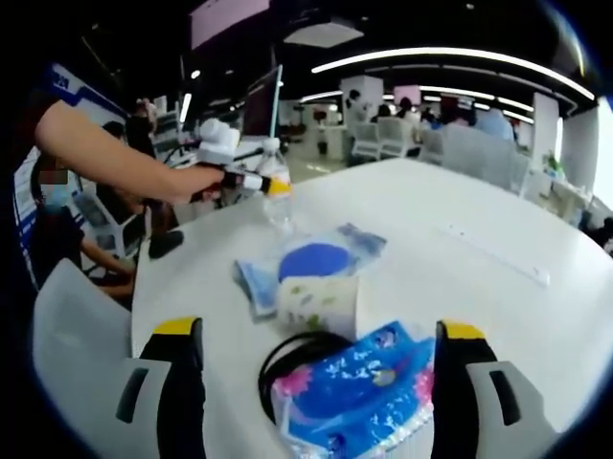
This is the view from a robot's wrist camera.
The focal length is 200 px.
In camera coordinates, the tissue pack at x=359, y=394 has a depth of 4.5 in.
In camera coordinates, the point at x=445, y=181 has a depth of 24.7 in.
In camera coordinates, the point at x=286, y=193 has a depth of 14.5 in.
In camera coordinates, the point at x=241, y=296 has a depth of 10.1 in.
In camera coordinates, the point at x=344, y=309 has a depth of 6.3 in.
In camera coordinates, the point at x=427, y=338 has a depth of 5.0 in.
